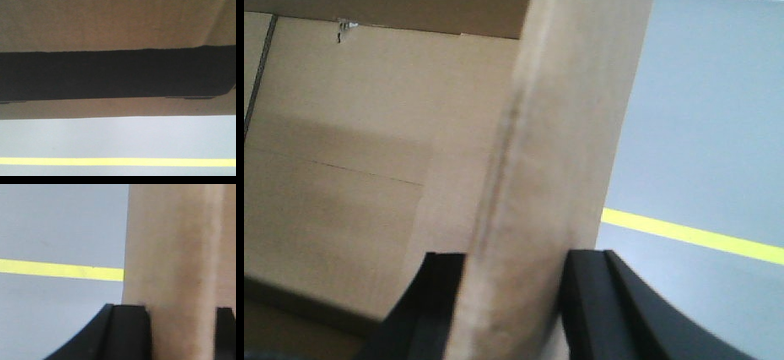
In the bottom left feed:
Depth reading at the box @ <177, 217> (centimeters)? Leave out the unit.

8.4

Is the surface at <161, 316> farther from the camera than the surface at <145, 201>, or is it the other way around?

surface at <145, 201>

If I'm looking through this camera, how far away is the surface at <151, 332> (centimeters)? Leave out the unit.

10.0

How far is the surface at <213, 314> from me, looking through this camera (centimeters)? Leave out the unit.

7.4

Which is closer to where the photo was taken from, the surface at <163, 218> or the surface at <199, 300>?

surface at <199, 300>

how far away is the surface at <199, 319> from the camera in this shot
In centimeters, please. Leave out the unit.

7.3

